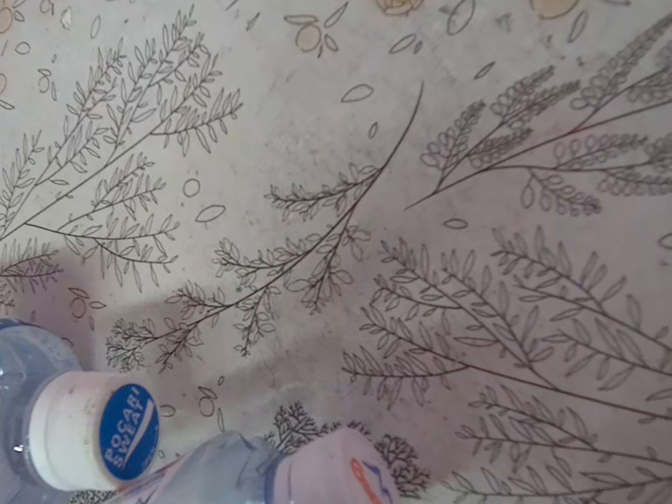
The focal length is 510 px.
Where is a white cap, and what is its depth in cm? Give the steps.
Location: (96, 413)
Edge pixels: (28, 428), (158, 436)
Size in pixels = sqrt((158 - 28)^2 + (436 - 428)^2) = 130 px
Real size ≈ 3.4 cm
Depth = focal length * real size / size in pixels = 510 * 3.4 / 130 = 13.3 cm
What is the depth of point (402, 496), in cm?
13.9
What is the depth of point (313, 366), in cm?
15.1
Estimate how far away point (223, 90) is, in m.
0.165
